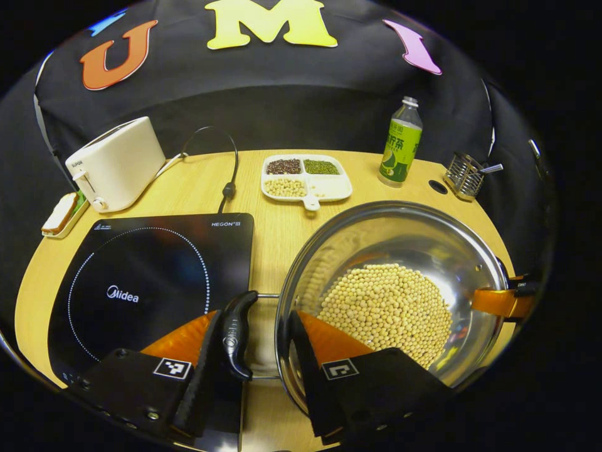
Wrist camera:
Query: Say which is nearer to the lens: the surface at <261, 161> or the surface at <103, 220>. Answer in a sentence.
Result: Of the two, the surface at <261, 161> and the surface at <103, 220>, the one nearest the camera is the surface at <103, 220>.
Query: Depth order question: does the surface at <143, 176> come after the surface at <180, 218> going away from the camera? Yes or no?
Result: yes
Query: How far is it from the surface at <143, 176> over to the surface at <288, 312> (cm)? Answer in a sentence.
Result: The distance from the surface at <143, 176> to the surface at <288, 312> is 40.4 centimeters.
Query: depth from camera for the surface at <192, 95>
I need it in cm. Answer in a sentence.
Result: The surface at <192, 95> has a depth from the camera of 35.9 centimeters.
